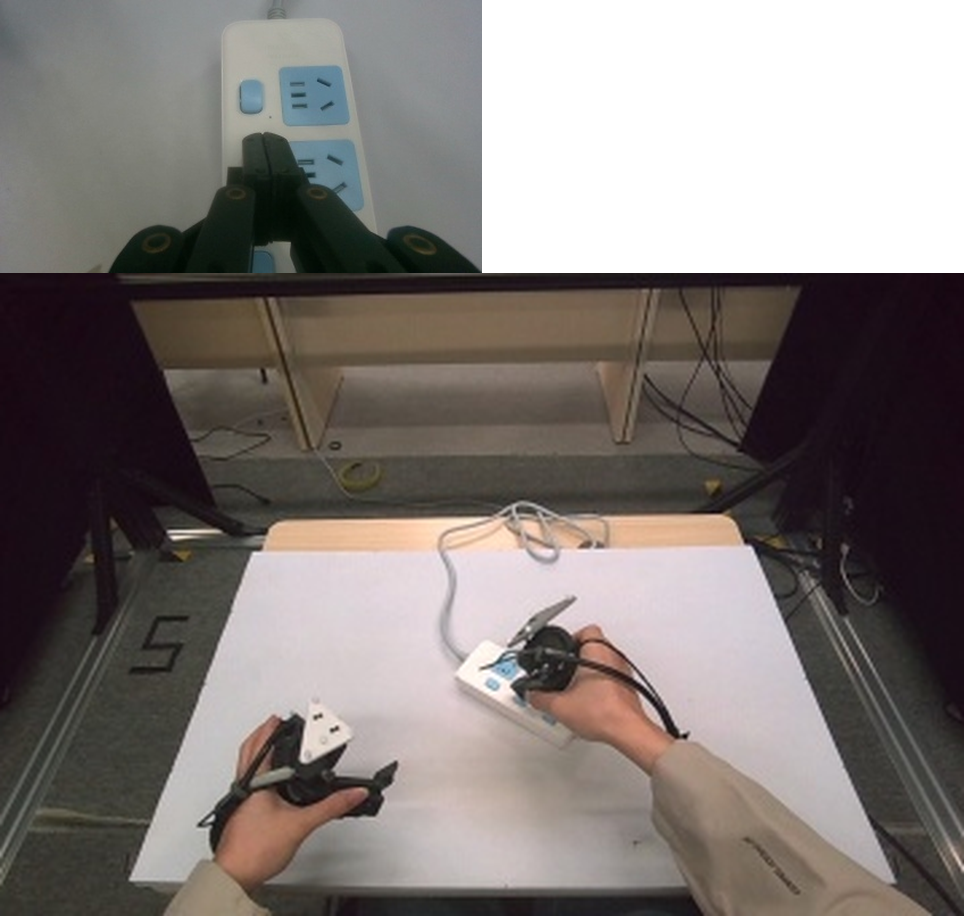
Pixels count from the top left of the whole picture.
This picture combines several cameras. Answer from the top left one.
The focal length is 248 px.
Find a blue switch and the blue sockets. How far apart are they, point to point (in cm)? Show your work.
Blue switch: at (250, 96), depth ≈ 13.0 cm
Blue sockets: at (312, 93), depth ≈ 13.1 cm
Gap across the image ≈ 3.3 cm
Depth gap = 13.1 - 13.0 = 0.1 cm
Straight-line distance = √(gap across the image² + depth gap²) = √(3.3² + 0.1²) = 3.3 cm
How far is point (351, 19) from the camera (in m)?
0.179
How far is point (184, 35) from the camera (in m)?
0.178
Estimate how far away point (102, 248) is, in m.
0.139
